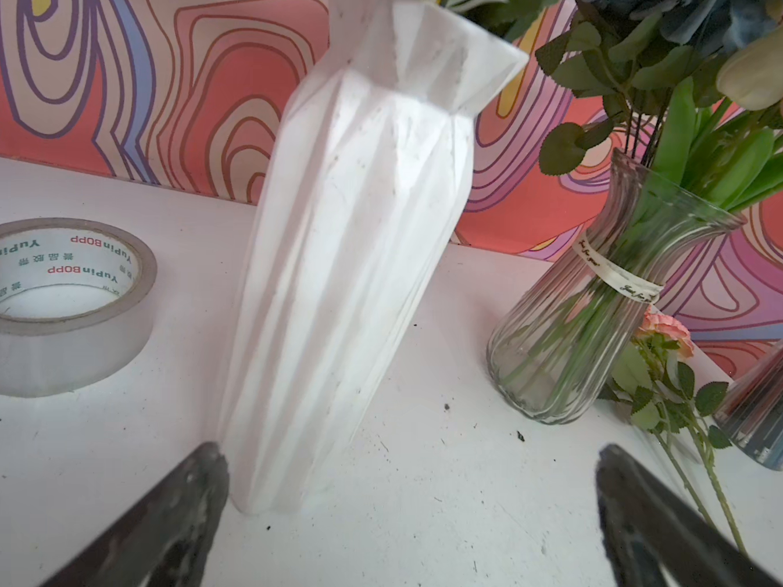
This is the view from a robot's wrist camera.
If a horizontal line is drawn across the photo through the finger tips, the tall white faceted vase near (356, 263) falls above it.
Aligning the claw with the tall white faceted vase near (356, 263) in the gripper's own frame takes 0.016 m left and 0.022 m up.
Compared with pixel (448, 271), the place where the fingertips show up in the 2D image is lower.
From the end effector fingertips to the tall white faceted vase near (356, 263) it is 0.061 m.
